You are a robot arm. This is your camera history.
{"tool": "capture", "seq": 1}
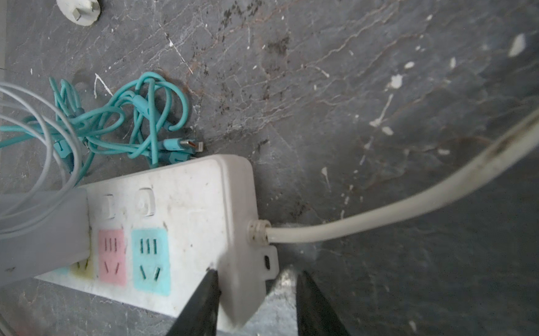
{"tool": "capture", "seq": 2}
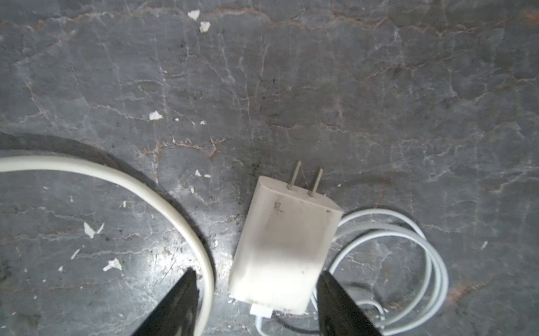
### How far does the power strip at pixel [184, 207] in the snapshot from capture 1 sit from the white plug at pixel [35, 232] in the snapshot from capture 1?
About 10.8 cm.

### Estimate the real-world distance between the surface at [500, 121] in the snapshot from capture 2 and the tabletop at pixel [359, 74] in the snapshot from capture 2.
About 9.6 cm.

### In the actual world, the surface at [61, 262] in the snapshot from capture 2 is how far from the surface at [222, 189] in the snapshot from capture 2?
About 10.7 cm.

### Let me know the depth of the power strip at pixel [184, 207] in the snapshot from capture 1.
About 10.6 cm.

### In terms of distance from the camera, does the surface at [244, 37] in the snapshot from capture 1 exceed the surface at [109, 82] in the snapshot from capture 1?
No.

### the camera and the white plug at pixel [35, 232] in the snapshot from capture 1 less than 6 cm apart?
No.

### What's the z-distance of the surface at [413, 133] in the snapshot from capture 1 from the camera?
About 9.0 cm.

